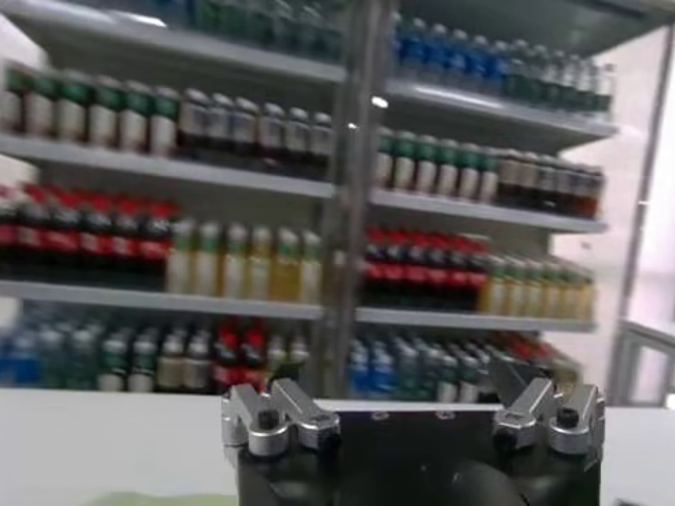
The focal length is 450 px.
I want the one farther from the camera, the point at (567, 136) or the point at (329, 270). point at (567, 136)
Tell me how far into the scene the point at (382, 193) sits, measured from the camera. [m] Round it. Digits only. 1.4
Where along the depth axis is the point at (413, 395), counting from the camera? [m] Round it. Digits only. 1.4
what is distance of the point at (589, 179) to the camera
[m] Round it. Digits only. 1.5
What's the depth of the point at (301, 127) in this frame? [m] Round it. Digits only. 1.3
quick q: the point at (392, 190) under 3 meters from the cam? Yes
